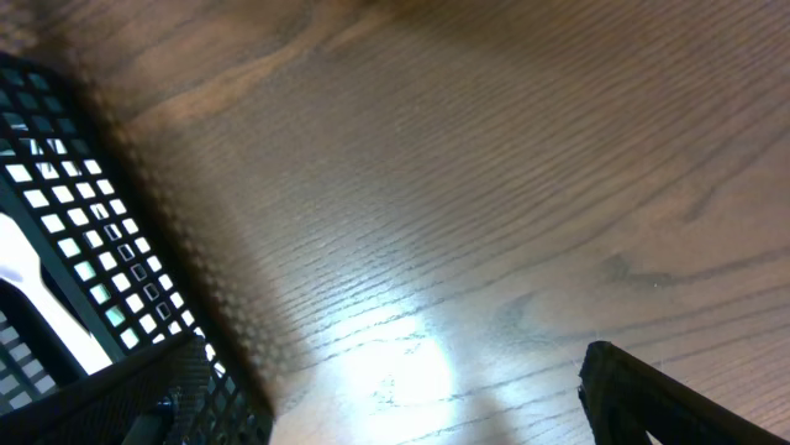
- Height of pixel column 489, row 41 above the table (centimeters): 0.0
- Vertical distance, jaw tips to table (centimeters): 15.0
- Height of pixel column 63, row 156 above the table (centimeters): 4.0
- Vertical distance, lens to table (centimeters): 23.5
